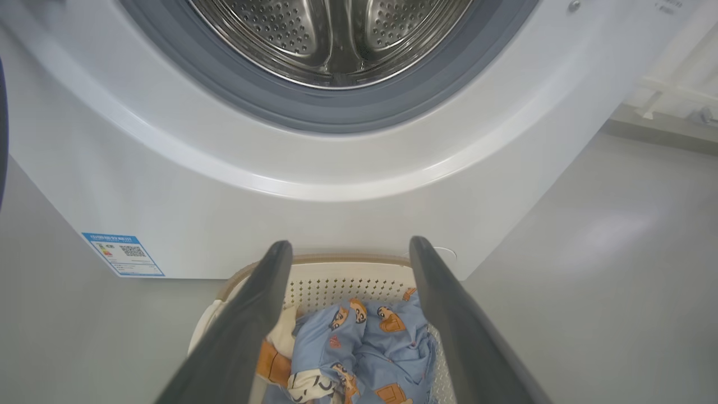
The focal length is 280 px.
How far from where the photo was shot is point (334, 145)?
293 millimetres

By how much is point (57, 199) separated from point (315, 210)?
0.282m

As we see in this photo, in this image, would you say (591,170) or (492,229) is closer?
(492,229)

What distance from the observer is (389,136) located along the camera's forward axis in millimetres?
291

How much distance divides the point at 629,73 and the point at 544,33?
0.094 metres

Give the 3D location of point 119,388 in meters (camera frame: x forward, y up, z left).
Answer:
(0.342, -0.222, 0.311)

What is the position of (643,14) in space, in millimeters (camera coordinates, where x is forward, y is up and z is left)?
(204, 162, -227)

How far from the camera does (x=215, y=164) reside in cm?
28.7

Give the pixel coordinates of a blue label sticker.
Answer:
(124,254)

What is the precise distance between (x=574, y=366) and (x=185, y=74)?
691mm

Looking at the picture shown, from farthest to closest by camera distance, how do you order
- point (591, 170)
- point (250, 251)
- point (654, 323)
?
point (591, 170) > point (654, 323) > point (250, 251)

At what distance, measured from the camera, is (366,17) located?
1.572ft

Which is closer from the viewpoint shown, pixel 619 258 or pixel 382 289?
pixel 382 289

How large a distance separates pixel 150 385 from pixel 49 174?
11.01 inches

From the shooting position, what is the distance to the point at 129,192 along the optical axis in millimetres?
289

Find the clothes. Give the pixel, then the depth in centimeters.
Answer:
(369, 347), 37.5 centimeters

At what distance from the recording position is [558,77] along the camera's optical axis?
24.9 centimetres

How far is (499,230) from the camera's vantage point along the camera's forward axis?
1.328ft

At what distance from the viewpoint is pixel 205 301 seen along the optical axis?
43.1cm
